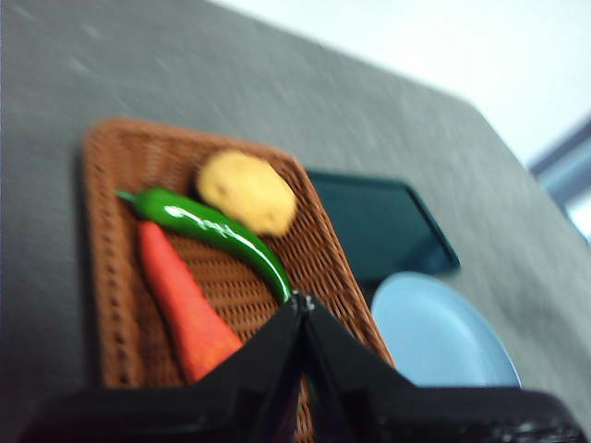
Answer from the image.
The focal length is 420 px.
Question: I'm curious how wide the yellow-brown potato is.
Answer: 5.9 cm

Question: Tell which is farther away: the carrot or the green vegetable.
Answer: The green vegetable

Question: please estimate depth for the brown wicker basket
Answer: 23.9 cm

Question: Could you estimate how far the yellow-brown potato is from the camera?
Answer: 34.1 cm

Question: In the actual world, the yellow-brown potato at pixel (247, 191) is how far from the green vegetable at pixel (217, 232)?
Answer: 4.1 cm

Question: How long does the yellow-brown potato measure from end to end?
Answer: 9.3 cm

